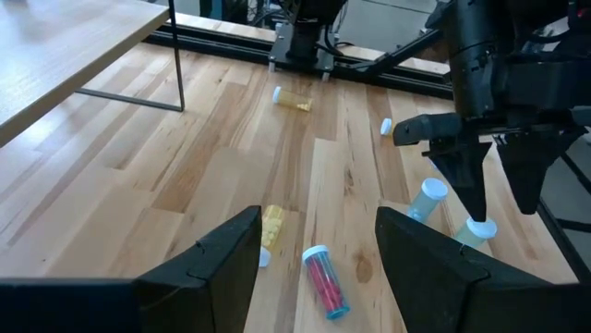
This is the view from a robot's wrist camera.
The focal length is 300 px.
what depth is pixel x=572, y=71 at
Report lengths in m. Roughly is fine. 0.20
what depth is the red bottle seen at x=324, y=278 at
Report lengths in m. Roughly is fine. 0.27
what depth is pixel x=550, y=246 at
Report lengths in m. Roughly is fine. 0.36
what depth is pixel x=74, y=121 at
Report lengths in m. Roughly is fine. 0.39
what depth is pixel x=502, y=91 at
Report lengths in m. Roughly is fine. 0.24
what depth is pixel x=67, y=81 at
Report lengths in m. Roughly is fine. 0.22
